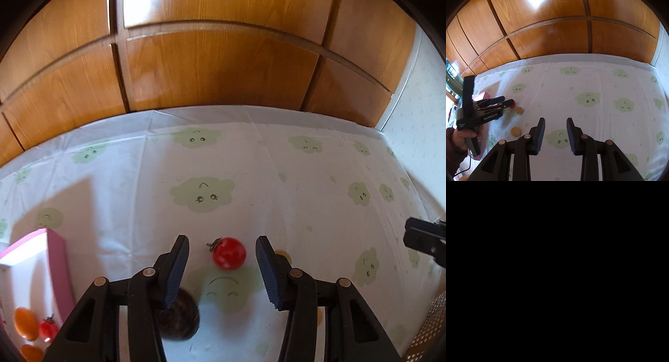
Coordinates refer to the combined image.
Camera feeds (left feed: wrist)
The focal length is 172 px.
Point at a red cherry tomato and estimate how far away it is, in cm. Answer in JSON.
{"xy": [228, 252], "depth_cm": 12.8}
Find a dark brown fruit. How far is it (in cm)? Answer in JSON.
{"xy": [178, 318], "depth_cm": 9.2}
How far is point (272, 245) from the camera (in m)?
0.155
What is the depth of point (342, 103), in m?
0.321
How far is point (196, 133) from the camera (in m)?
0.232
